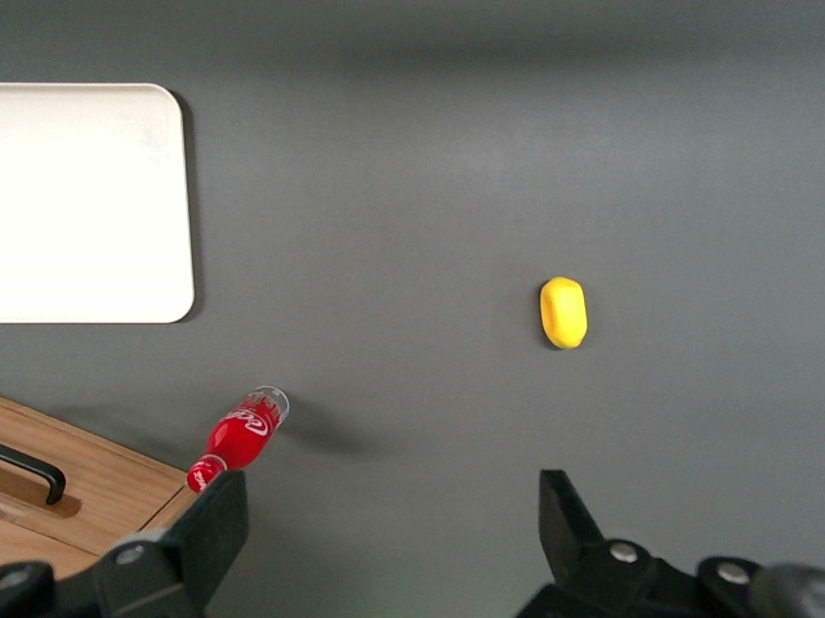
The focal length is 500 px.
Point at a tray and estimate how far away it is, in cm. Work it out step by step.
Location: (89, 202)
Edge pixels: (97, 84), (97, 322)
Span in pixels = 322 - 84 = 238 px
Real span: about 26.9 cm
Distance from the camera = focal length * real span / span in pixels = 500 * 26.9 / 238 = 56.5 cm
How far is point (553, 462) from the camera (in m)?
0.619
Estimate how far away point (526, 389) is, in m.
0.605
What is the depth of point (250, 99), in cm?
55.3
